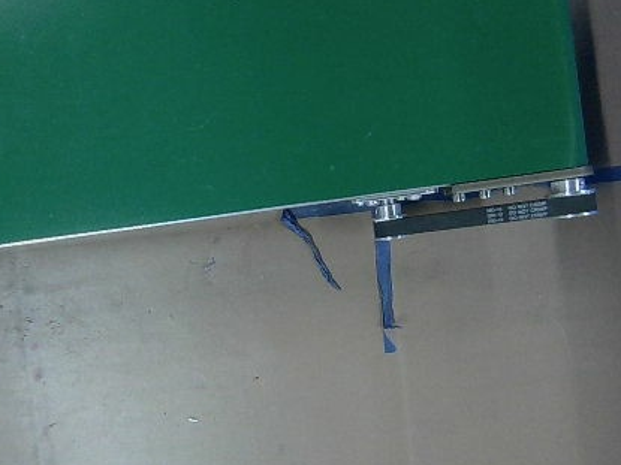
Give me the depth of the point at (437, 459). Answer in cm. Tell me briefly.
The depth is 47.3 centimetres.

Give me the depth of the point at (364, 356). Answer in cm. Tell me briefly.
The depth is 47.2 centimetres.

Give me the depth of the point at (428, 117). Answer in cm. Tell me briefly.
The depth is 40.0 centimetres.

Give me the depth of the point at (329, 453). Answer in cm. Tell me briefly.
The depth is 47.2 centimetres.

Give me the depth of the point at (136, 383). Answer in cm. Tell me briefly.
The depth is 47.1 centimetres.

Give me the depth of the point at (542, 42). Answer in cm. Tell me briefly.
The depth is 40.1 centimetres.

